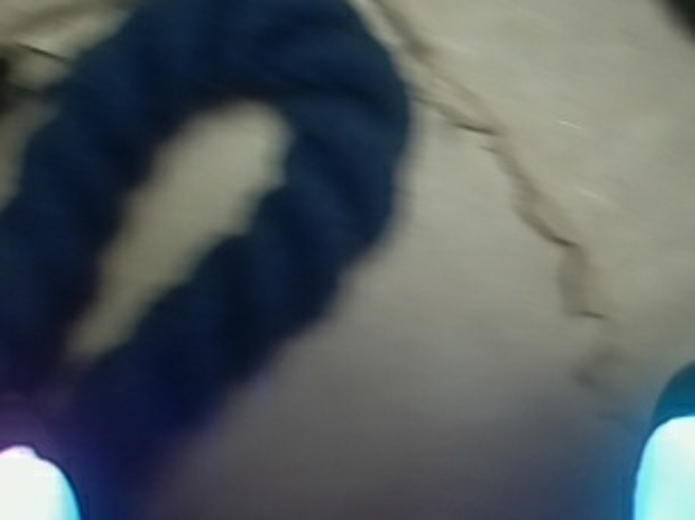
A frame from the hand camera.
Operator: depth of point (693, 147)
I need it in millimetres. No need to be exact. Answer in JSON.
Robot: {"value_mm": 105}
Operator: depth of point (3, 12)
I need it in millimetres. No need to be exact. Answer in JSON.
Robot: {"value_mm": 100}
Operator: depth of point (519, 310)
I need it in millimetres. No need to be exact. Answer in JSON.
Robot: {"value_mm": 108}
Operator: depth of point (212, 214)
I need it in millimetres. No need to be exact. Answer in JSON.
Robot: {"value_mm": 112}
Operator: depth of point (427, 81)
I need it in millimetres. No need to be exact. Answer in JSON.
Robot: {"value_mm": 110}
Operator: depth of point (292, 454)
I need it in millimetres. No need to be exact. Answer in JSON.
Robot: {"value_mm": 110}
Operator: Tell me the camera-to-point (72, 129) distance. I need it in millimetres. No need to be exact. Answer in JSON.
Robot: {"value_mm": 98}
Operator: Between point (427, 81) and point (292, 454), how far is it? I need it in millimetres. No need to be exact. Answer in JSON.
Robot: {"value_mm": 57}
